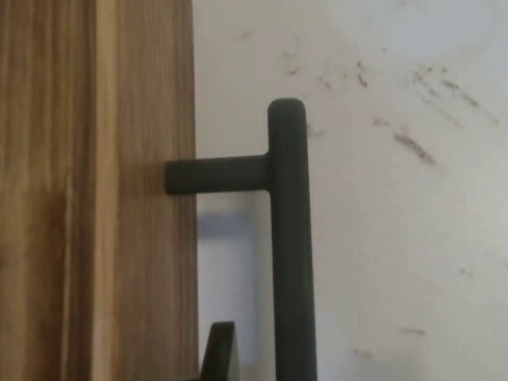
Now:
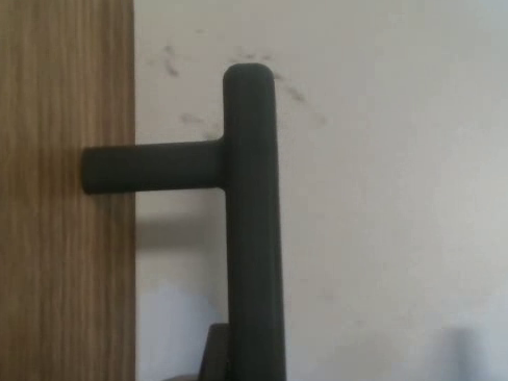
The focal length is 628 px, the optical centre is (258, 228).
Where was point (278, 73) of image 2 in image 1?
[458, 83]
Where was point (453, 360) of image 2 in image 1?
out of view
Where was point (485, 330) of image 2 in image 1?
out of view
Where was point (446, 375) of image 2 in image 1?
out of view
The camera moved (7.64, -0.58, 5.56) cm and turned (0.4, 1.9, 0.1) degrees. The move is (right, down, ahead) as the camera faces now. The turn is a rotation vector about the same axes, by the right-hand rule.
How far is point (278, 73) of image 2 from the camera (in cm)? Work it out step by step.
Same point in image 1: (458, 83)
Lens distortion: small
Without the rotation = (458, 83) rotated by (-0.4, -1.9, -0.1) degrees = (435, 89)
Parallax in x = 435 - 278 = 157 px
Pixels from centre = 435 - 258 = 177 px
Depth = (focal length * move right - pixels from centre * move ahead) / parallax = (628 * 7.64 - 177 * 5.56) / 157 = (4797.92 - 984.12) / 157 = 3813.8 / 157 = 24.3 cm
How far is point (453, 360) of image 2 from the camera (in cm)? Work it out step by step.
Same point in image 1: out of view, so can't triangulate
Estimated depth ~ 22.5 cm
